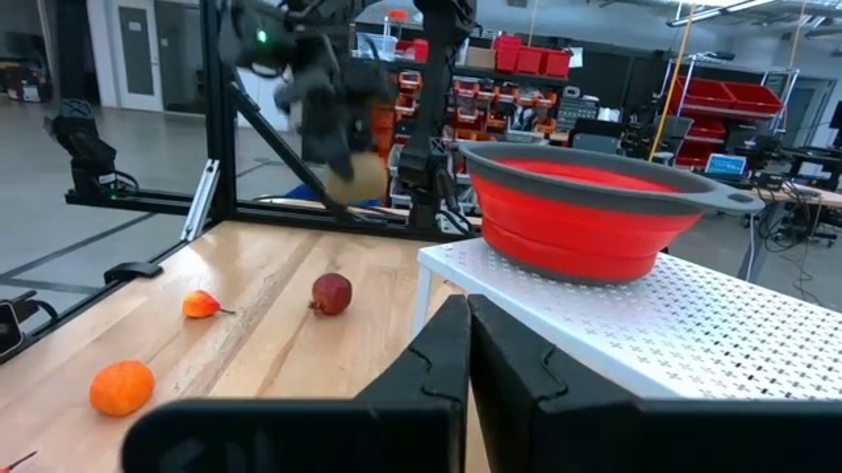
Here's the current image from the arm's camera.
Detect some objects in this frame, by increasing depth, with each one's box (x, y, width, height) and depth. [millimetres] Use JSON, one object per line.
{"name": "white perforated metal stand", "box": [413, 239, 429, 160], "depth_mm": 269}
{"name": "red collapsible colander", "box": [460, 143, 303, 141], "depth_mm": 271}
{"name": "dark red pomegranate", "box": [309, 273, 44, 42], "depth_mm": 486}
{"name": "red storage bin", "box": [495, 46, 25, 26], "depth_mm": 2153}
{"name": "red storage bin", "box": [516, 46, 30, 29], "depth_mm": 2160}
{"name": "red storage bin", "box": [543, 50, 29, 28], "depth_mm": 2174}
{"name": "laptop", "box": [700, 154, 53, 35], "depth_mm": 2398}
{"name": "red storage bin", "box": [724, 83, 59, 31], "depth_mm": 4399}
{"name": "red storage bin", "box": [671, 78, 64, 31], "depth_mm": 4422}
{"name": "red storage bin", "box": [688, 117, 38, 21], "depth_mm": 4473}

